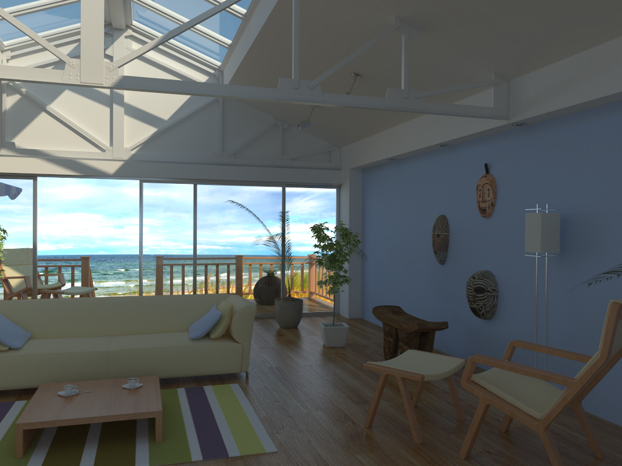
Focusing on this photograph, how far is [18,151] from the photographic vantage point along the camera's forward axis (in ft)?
22.6

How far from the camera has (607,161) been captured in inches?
148

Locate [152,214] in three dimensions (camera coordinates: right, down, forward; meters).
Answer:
(-2.18, -0.26, 7.42)

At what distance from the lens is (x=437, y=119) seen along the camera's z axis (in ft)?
18.2

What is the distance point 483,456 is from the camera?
3.13 meters

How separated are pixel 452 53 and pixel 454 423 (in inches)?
112

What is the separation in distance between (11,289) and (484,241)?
585cm

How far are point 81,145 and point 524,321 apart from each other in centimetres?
584

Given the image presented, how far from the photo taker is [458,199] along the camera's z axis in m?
5.52

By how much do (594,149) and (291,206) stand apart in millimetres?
4811

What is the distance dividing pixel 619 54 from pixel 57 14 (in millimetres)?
6056

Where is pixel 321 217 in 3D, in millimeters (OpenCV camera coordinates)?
(153, -236, 8206)

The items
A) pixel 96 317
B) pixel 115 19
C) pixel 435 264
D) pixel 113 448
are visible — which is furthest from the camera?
pixel 115 19

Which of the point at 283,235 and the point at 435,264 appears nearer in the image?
the point at 435,264

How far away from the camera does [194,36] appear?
22.7ft

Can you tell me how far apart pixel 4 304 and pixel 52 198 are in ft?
29.4

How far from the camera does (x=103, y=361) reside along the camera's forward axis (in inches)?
170

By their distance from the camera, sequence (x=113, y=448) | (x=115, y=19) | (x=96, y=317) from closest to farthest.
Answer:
(x=113, y=448) → (x=96, y=317) → (x=115, y=19)

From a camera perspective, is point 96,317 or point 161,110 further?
point 161,110

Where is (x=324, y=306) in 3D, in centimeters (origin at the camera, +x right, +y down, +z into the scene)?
(20, 113, 823)

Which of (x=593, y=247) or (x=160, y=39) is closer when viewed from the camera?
(x=160, y=39)

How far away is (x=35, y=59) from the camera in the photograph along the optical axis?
6.99 m

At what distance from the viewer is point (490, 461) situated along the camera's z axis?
3.07 metres
